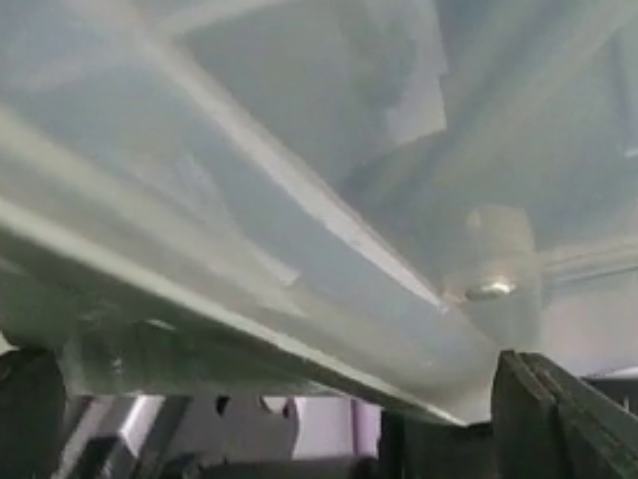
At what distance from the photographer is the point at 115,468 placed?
249mm

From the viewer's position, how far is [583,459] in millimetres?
102

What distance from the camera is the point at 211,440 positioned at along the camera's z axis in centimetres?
29.6

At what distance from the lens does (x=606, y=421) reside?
0.107 m

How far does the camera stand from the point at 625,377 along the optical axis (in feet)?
0.688
